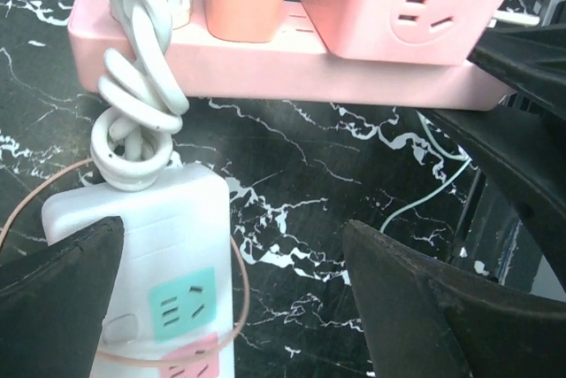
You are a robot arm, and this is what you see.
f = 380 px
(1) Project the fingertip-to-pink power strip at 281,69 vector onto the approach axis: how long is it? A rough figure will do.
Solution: Approx. 5 centimetres
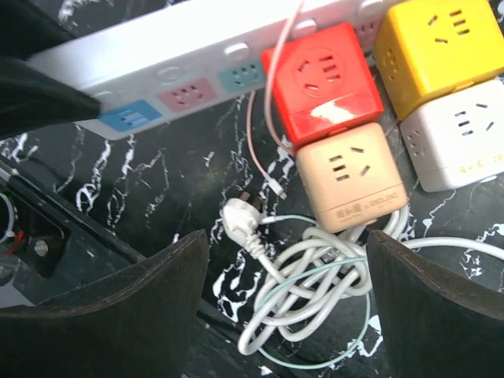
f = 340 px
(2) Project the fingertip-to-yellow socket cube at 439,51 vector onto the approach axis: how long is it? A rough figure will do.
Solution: Approx. 11 centimetres
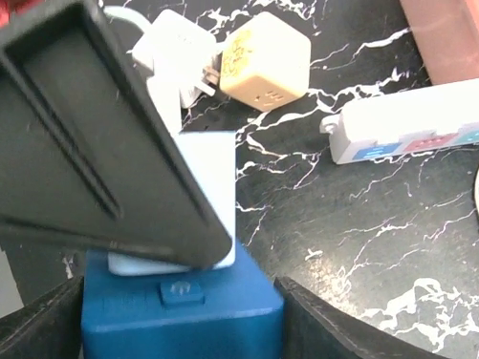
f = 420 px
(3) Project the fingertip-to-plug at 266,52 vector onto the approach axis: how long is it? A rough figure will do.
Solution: Approx. 24 centimetres
